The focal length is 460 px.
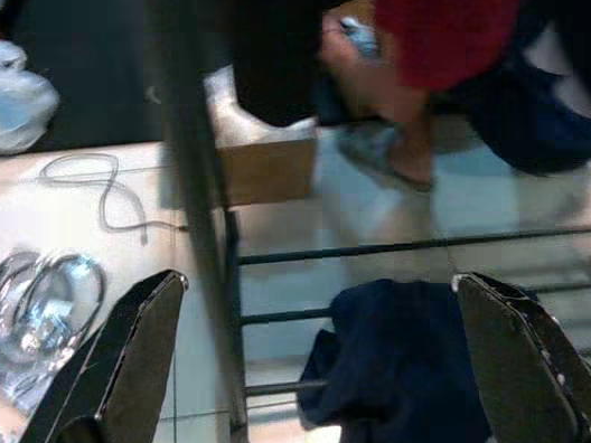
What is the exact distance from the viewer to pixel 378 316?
710 millimetres

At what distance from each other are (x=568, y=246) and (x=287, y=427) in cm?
67.9

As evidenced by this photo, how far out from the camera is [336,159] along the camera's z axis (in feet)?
3.53

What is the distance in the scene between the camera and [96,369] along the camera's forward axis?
72mm

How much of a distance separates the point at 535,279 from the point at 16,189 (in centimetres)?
110.9

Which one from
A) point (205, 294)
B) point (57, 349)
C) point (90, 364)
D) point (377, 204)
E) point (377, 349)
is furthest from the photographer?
point (377, 204)

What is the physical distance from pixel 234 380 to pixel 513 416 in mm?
413

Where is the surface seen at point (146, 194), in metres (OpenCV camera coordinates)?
(-0.331, -0.059, 1.009)

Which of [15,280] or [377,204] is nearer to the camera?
[15,280]

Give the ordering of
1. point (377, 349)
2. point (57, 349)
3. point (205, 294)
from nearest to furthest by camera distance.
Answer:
point (205, 294), point (377, 349), point (57, 349)

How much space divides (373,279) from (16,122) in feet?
2.79

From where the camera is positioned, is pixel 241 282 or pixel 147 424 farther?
pixel 241 282

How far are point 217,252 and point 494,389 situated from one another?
22.2 cm

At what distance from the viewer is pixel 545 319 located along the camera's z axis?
0.08 m

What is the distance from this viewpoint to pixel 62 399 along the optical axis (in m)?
0.07

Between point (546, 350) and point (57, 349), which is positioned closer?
point (546, 350)

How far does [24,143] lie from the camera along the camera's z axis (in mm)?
1041

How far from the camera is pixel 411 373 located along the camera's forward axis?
68.4 centimetres

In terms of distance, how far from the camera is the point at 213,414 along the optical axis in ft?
2.49

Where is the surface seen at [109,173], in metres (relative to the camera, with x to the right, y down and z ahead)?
(-0.424, -0.107, 1.035)

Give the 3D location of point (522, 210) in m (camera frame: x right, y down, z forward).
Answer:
(0.494, -0.022, 1.005)

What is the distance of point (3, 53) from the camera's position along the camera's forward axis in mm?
960

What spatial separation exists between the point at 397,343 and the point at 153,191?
2.033ft
